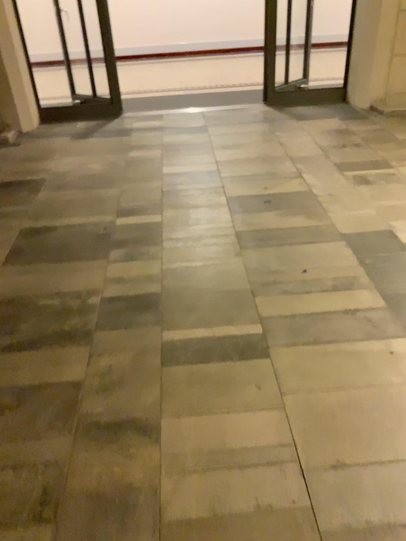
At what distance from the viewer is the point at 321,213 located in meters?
2.90

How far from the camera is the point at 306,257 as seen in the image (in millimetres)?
2469

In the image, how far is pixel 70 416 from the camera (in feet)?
5.43

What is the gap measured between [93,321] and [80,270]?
1.52 feet

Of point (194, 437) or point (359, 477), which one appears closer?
point (359, 477)

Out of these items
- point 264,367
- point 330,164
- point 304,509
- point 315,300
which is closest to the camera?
point 304,509

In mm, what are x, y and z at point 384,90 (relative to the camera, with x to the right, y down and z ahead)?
(1896, -1803, 4695)

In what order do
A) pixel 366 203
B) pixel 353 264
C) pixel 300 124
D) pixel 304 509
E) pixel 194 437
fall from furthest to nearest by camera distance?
pixel 300 124 > pixel 366 203 > pixel 353 264 > pixel 194 437 > pixel 304 509

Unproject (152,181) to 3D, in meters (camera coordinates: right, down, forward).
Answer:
(-0.38, -0.63, 3.42)

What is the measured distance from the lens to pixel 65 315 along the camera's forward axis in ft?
7.05

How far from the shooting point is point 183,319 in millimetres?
2084

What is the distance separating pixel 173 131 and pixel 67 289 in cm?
266

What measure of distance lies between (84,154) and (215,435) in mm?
3125

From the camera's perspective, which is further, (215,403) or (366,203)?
(366,203)

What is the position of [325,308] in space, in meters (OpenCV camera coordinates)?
(0.58, 0.20, 2.11)

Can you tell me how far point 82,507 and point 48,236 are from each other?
1.81 m

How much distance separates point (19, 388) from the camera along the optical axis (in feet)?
5.82

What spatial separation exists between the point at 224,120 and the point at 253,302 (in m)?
3.15

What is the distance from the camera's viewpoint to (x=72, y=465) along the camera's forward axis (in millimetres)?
1486

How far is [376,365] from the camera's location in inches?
71.1

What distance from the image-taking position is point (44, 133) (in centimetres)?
455

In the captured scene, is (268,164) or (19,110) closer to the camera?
(268,164)

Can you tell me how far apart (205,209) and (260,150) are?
3.96 ft
